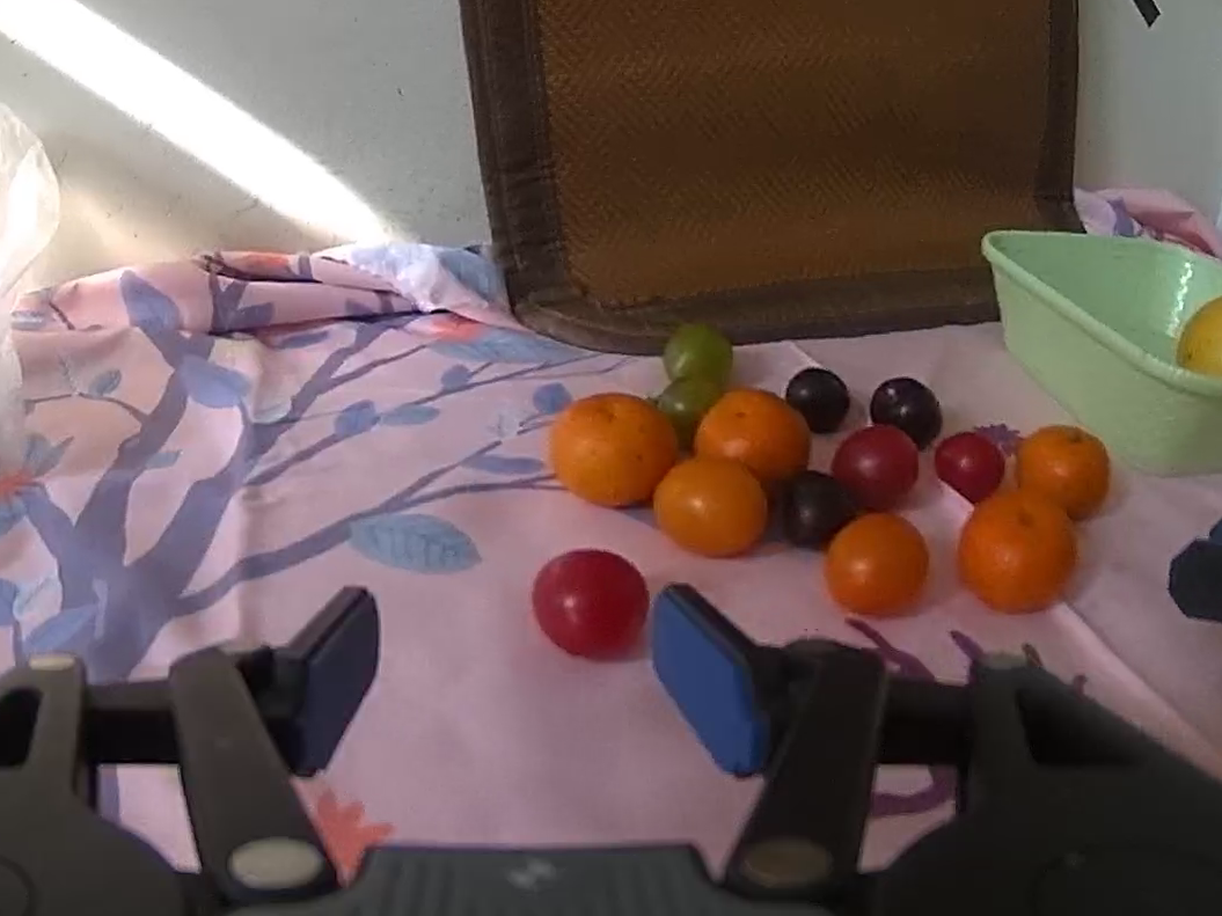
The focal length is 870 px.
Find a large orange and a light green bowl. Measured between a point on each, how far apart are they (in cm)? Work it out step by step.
Large orange: pixel (611, 442), depth ~ 27.5 cm
Light green bowl: pixel (1132, 390), depth ~ 27.7 cm
Difference in the image plane ~ 20.9 cm
Depth difference = 27.7 - 27.5 = 0.2 cm
Straight-line distance = sqrt(difference in the image plane**2 + depth difference**2) = sqrt(20.9**2 + 0.2**2) = 20.9 cm
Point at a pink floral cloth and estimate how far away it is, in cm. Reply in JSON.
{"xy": [256, 432], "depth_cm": 32.4}
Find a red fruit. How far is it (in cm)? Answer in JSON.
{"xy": [880, 464], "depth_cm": 27.0}
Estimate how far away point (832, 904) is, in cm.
5.7
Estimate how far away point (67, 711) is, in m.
0.078
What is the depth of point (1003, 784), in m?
0.066
